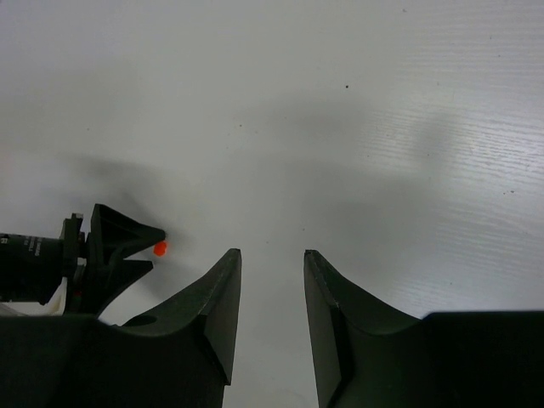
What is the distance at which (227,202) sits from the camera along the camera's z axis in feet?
1.14

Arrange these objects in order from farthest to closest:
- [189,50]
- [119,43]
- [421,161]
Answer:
[119,43] → [189,50] → [421,161]

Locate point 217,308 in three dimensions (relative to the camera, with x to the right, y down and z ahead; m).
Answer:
(-0.016, 0.027, 0.090)

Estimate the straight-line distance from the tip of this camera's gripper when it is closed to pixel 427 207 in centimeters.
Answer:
17.4

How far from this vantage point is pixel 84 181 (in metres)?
0.43

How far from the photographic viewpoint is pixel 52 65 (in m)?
0.42

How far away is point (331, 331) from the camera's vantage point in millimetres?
80

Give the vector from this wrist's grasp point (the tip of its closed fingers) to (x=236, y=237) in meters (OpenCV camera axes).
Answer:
(-0.040, 0.009, 0.201)

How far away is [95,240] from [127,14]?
0.814 ft

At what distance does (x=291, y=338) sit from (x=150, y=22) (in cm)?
36.2

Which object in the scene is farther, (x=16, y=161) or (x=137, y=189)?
(x=16, y=161)

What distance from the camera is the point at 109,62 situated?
0.38 meters

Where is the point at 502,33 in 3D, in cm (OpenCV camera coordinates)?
(15.7, -12.2, 23.1)

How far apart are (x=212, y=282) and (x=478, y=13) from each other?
0.26m

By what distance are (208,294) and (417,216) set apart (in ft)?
0.74

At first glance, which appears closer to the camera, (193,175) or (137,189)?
(193,175)

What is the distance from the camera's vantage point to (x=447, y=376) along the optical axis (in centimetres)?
3.4

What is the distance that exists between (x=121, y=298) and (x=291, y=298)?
24.8 cm

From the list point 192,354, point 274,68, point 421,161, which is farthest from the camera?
point 274,68

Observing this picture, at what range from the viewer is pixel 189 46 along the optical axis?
13.13 inches

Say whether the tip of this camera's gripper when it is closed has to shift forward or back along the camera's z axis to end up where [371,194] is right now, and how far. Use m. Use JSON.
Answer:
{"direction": "forward", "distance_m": 0.137}

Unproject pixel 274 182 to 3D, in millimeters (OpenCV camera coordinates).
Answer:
(-3, -25, 321)

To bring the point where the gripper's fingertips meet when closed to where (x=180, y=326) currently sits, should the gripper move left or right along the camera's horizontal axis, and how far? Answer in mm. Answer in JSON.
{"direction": "left", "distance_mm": 17}

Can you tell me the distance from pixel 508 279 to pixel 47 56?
557mm

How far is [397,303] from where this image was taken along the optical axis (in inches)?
11.52

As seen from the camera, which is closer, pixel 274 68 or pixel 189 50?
pixel 274 68

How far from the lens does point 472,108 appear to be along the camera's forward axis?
24.5cm
